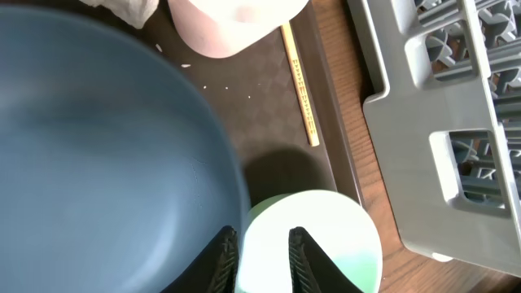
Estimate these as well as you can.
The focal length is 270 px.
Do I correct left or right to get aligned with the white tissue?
left
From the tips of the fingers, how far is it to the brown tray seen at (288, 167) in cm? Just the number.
13
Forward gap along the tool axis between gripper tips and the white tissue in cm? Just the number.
12
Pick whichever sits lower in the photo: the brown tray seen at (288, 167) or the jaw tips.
the jaw tips
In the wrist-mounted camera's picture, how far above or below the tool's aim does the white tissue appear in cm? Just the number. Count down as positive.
-8
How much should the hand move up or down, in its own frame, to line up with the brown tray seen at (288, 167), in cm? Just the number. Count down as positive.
4
